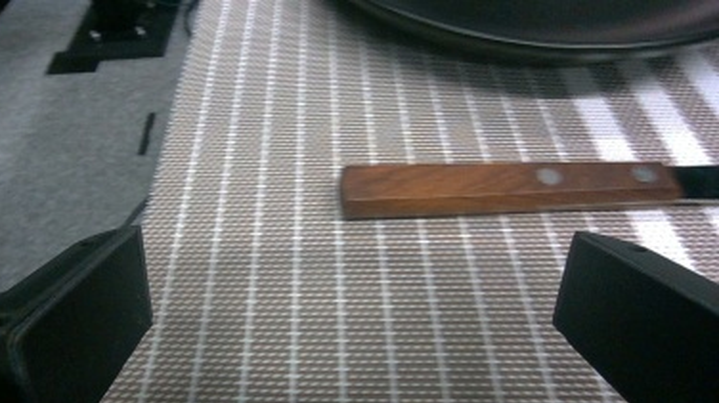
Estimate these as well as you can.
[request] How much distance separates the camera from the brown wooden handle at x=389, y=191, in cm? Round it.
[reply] 13 centimeters
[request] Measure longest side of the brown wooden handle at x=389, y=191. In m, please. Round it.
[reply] 0.10 meters
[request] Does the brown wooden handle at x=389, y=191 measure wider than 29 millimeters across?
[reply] no
